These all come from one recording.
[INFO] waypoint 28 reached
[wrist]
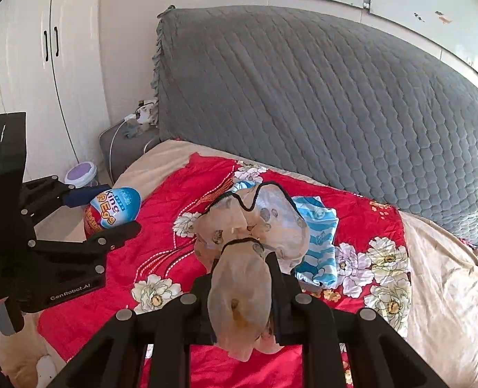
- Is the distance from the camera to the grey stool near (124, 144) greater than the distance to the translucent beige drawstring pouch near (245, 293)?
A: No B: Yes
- B
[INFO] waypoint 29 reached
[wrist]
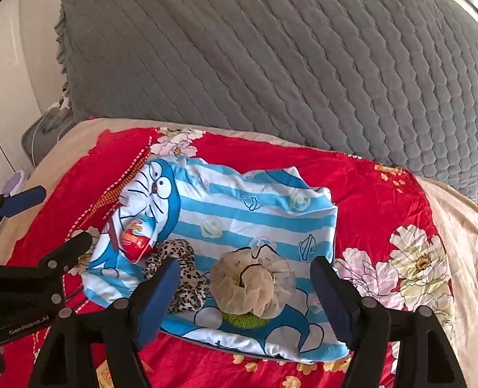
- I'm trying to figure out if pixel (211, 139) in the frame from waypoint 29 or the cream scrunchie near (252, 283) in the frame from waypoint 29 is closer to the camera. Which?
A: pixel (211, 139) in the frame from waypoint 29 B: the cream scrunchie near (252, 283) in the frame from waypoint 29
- B
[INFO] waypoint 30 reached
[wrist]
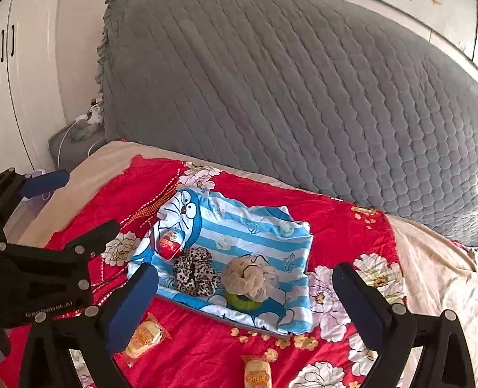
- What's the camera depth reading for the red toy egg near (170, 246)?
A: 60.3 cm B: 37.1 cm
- B
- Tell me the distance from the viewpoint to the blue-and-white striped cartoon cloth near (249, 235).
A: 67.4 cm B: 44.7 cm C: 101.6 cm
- B
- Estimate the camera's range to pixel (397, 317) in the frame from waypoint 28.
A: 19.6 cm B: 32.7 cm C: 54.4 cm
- B
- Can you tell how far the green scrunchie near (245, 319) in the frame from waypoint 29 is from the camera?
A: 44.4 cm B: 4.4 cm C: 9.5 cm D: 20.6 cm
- D
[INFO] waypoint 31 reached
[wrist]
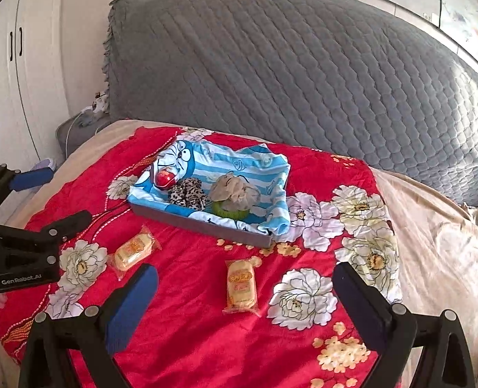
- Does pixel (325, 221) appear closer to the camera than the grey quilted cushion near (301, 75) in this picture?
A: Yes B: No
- A
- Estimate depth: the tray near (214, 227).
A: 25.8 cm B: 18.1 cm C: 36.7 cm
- C
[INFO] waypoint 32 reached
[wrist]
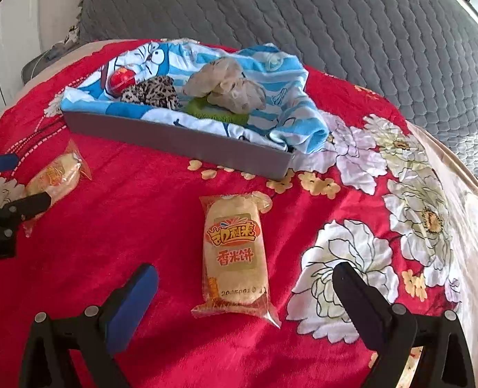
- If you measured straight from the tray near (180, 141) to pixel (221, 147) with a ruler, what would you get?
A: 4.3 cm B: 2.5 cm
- A
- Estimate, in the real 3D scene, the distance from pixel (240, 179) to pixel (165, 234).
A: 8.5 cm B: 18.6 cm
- A
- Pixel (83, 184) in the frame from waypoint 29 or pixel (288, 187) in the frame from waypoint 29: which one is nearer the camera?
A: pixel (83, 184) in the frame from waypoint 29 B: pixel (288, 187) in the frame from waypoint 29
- B
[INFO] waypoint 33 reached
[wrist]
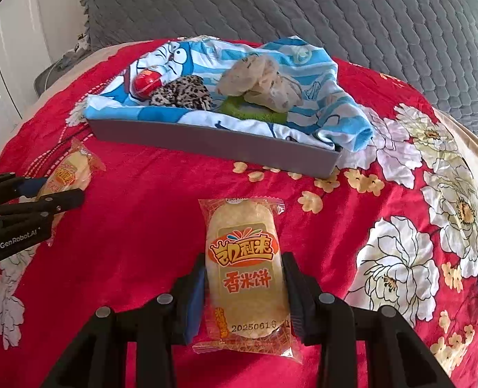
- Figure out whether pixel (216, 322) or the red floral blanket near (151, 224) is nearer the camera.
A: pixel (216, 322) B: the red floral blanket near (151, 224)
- A
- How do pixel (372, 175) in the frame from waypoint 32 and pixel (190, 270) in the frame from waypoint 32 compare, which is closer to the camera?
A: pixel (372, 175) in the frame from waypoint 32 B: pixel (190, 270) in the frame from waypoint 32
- B
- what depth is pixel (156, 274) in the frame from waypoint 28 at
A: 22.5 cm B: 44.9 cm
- B
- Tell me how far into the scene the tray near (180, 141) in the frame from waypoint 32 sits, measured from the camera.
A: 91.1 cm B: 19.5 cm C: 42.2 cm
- B
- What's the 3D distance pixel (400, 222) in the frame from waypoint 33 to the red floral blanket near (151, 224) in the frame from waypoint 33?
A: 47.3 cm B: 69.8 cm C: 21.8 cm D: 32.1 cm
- C
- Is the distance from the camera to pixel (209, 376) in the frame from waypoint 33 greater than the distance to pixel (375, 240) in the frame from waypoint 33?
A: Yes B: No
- B
